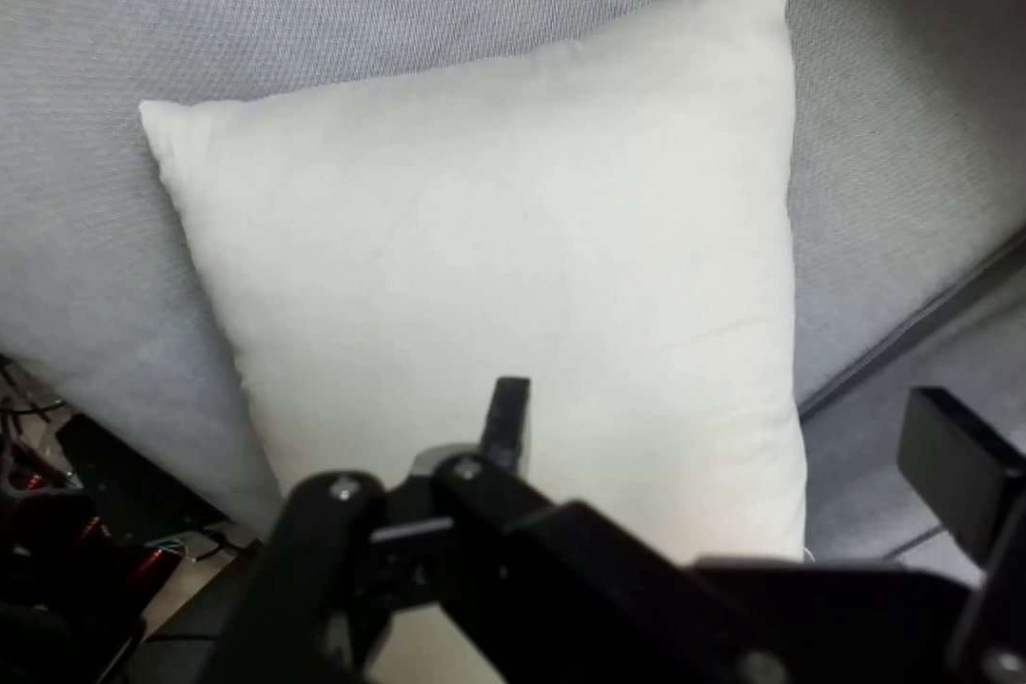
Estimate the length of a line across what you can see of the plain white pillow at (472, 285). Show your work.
True size ≈ 23.7 cm
Edges: (208, 294), (792, 276)
Apparent size = √((792 - 208)² + (294 - 276)²) = 584 px
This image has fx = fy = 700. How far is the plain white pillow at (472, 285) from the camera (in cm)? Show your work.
Distance = focal length × true size / apparent size = 700 × 23.7 / 584 = 28.4 cm
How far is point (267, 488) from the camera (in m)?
0.460
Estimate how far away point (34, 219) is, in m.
0.379
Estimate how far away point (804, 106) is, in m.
0.360
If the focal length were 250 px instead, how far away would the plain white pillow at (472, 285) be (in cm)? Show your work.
Distance = focal length × true size / apparent size = 250 × 23.7 / 584 = 10.1 cm
